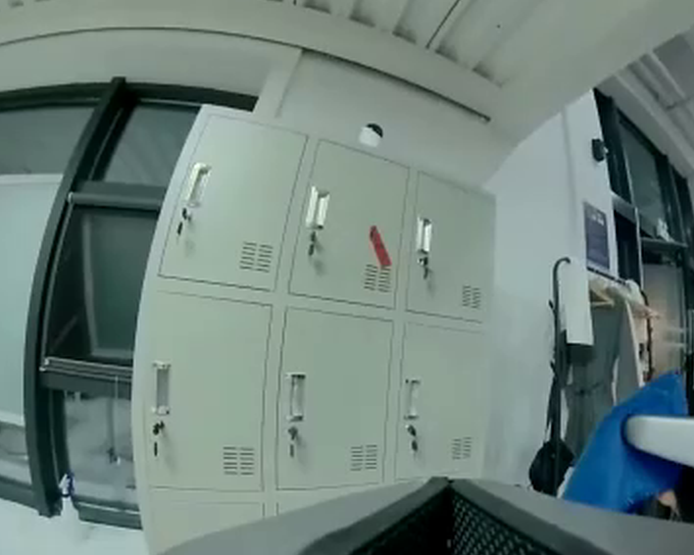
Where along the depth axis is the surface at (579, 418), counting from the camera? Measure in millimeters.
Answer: Roughly 1043mm.
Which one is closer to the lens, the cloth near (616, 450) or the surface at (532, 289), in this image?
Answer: The cloth near (616, 450).
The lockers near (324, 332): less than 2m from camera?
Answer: Yep.
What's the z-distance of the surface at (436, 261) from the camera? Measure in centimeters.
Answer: Roughly 79.9cm.
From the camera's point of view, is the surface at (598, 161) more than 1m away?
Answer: Yep.
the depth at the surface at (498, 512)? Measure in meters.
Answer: Roughly 0.061m.
